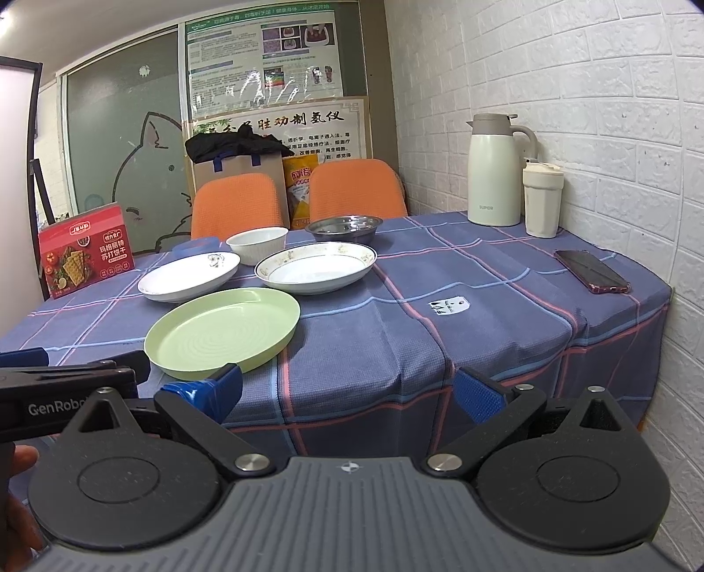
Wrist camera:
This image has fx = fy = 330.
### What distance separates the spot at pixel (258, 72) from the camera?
Estimated at 132.1 centimetres.

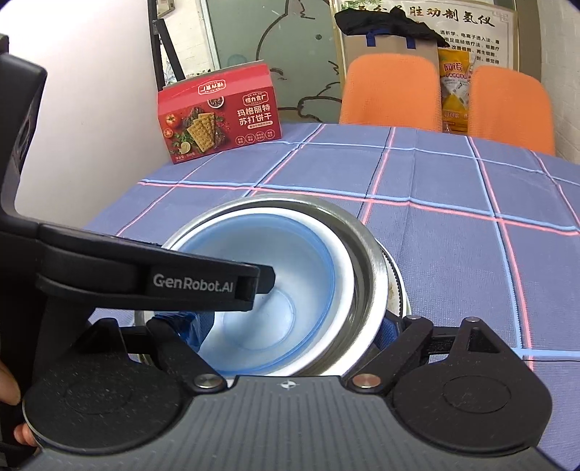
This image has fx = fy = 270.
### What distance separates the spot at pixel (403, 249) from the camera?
Estimated at 22.5 centimetres.

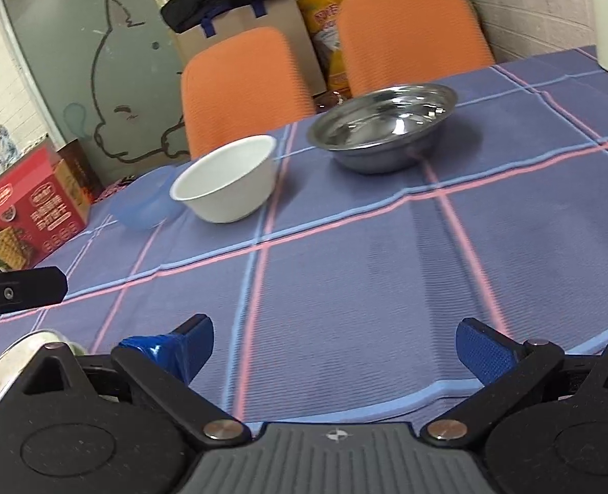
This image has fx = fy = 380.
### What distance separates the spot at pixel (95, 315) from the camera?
Estimated at 33.1 centimetres.

